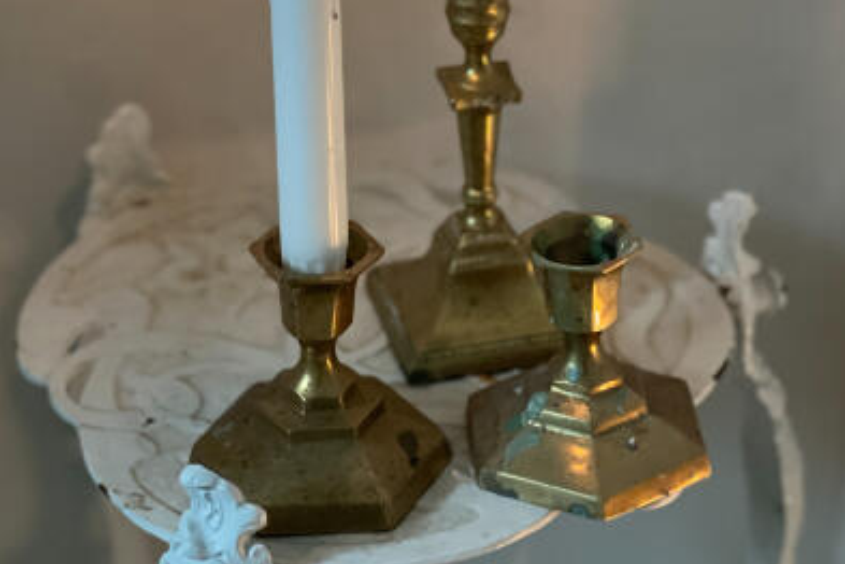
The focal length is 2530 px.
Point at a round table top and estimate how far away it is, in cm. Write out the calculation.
Position in the image: (224, 332)
Endpoints: (24, 313), (721, 358)
Size in pixels = √((721 − 24)² + (358 − 313)²) = 698 px
Actual size ≈ 24.7 cm
Distance from the camera = focal length × actual size / size in pixels = 2530 × 24.7 / 698 = 89.5 cm
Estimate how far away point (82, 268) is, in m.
0.923
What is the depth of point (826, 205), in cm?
105.0
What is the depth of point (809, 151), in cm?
104.0
